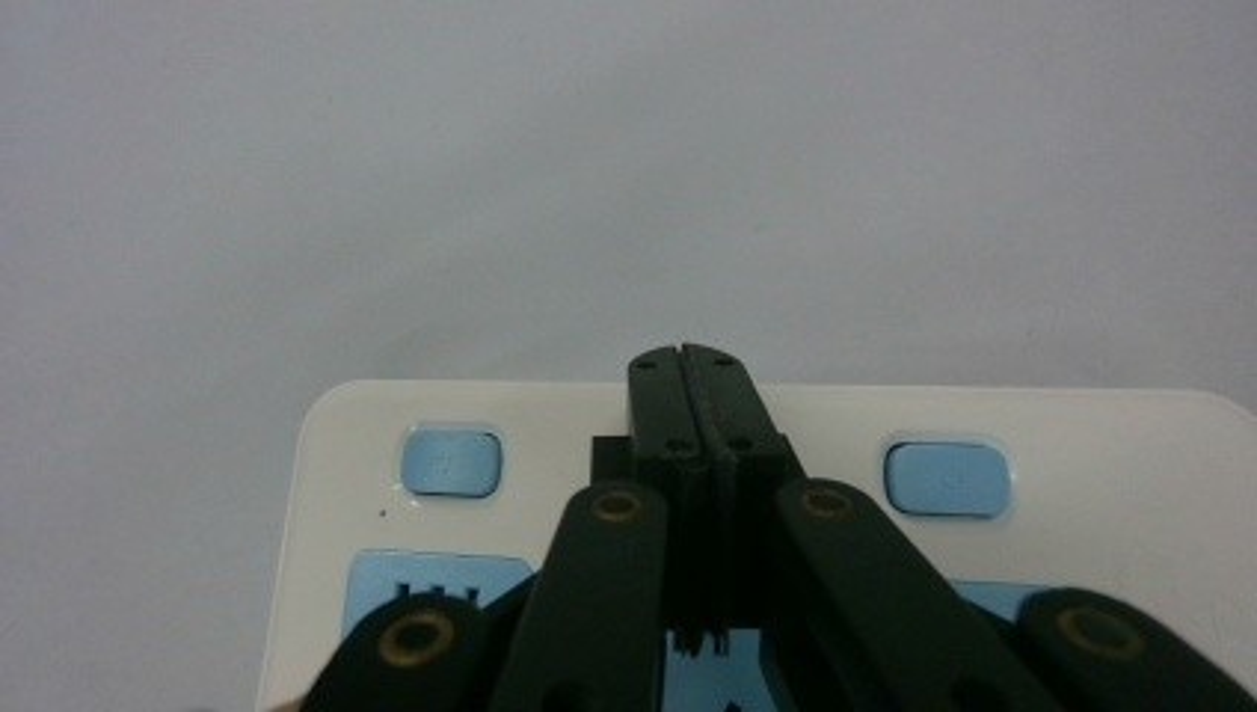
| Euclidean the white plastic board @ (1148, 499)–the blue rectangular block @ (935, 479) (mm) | 34 |
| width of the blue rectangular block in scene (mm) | 12 |
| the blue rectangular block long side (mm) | 20 |
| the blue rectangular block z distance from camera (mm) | 106 |
